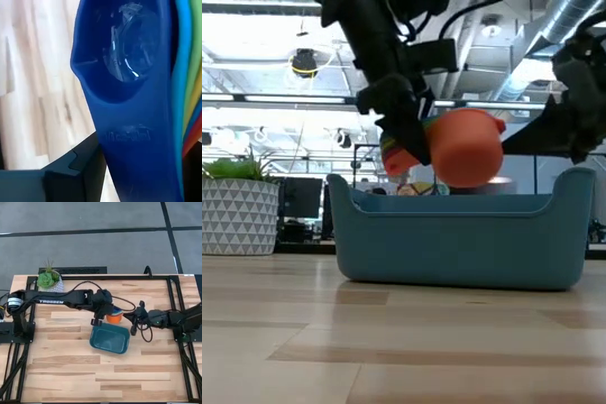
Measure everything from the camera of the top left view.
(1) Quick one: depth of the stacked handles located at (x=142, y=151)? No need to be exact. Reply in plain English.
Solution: The distance from the camera to the stacked handles located at (x=142, y=151) comes out to 71 mm.
